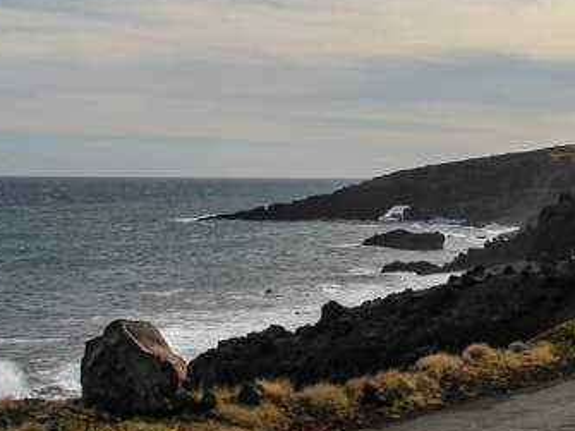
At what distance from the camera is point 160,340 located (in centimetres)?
1610

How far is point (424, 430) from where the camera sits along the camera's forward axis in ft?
46.9

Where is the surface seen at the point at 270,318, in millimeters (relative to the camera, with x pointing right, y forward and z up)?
(-674, 44979, -5138)

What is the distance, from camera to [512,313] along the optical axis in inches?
1085

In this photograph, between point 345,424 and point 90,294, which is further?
point 90,294

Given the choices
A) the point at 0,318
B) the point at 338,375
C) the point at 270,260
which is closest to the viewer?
the point at 338,375

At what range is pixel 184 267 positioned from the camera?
68947 mm

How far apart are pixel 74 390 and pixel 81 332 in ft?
39.4

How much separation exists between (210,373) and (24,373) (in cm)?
789

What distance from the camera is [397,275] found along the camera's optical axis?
62.7 meters

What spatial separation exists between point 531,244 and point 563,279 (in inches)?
1314

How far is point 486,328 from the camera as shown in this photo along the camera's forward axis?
27.1 m

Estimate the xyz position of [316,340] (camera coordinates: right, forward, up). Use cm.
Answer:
(101, 2877, -404)

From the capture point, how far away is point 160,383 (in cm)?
1475

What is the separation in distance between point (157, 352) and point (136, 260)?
57.9m

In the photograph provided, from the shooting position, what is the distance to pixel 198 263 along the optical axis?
7173 cm

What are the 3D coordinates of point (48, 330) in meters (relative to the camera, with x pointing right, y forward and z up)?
(-10.12, 42.12, -5.12)

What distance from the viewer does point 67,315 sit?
46234 mm

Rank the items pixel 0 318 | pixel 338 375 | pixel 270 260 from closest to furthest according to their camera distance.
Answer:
pixel 338 375, pixel 0 318, pixel 270 260

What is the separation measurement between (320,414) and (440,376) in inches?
136

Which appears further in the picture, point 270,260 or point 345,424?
point 270,260

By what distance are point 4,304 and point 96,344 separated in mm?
35298
